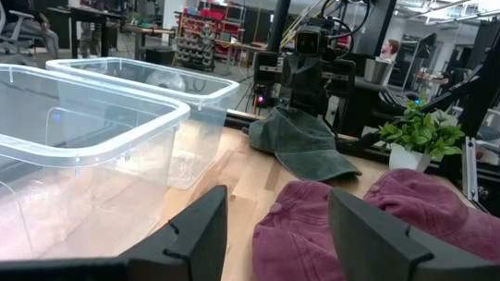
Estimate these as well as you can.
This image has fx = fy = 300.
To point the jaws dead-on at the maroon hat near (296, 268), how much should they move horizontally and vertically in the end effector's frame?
3.1 centimeters right and 16.1 centimeters down to line up with the maroon hat near (296, 268).
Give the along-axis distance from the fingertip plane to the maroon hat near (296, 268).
Looks like 14.5 centimeters.
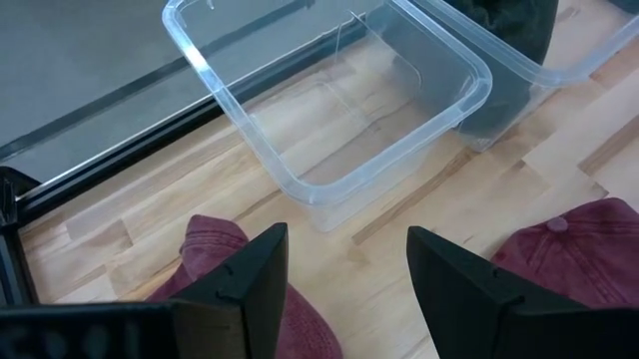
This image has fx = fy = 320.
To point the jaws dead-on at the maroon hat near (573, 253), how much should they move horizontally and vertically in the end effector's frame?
23.1 centimeters right and 11.4 centimeters down to line up with the maroon hat near (573, 253).
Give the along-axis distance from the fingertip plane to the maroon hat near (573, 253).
Looks like 17.0 centimeters.
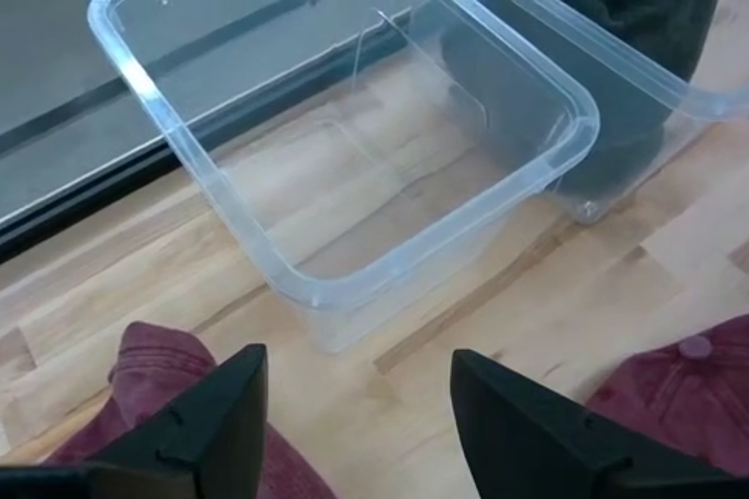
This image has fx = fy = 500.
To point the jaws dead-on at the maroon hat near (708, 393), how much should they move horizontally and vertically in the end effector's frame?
23.1 centimeters right and 11.5 centimeters down to line up with the maroon hat near (708, 393).
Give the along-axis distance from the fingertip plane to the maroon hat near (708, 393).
Looks like 17.0 centimeters.
